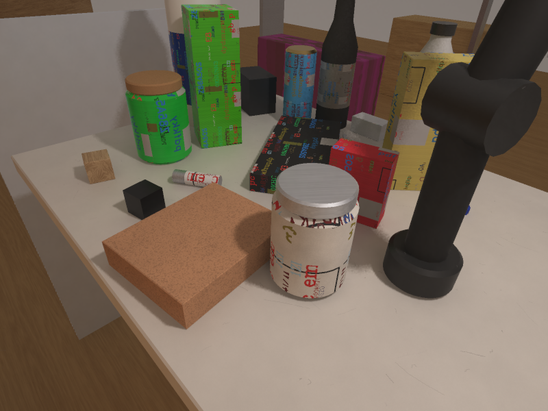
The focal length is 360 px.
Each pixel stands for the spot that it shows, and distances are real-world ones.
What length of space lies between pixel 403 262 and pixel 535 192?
0.308 m

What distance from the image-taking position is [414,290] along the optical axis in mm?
330

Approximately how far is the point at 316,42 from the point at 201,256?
6.014 feet

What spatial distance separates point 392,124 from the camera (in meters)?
0.460

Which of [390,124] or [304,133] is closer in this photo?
[390,124]

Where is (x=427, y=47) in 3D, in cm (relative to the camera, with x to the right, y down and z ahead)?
(20.0, -20.5, 46.4)

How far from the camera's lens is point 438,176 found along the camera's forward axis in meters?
0.284

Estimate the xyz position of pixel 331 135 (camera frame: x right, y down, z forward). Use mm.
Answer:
(92, -112, 570)

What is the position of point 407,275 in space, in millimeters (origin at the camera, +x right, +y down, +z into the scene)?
(122, 64, 326)

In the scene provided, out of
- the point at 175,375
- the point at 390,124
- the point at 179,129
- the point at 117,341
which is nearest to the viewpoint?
the point at 175,375

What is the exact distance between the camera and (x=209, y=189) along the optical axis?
16.57 inches

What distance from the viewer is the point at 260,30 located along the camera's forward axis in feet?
8.245

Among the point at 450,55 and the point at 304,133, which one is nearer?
the point at 450,55

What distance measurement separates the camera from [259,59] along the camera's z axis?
2042 mm

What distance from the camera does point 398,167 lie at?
472 millimetres

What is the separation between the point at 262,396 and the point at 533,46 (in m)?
0.296

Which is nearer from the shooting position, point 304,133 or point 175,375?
point 175,375

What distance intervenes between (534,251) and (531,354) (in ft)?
0.490

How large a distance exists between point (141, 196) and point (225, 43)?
0.252 meters

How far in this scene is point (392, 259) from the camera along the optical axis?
33.8cm

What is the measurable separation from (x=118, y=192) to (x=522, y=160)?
2325 mm

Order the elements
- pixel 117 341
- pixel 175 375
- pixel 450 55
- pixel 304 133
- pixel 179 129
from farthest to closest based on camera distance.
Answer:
pixel 117 341 > pixel 304 133 > pixel 179 129 > pixel 450 55 > pixel 175 375

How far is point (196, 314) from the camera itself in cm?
30.4
